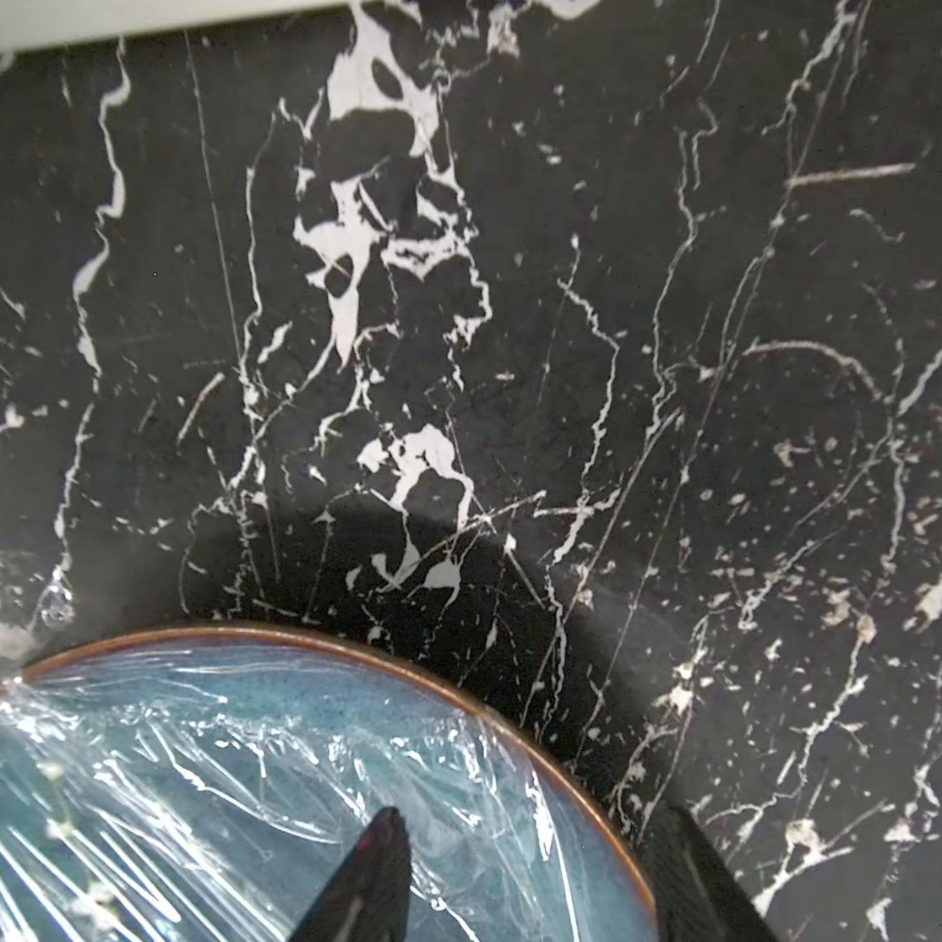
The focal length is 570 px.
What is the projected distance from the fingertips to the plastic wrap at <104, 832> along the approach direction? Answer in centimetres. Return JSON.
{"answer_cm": 3.4}
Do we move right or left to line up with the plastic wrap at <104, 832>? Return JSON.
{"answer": "left"}
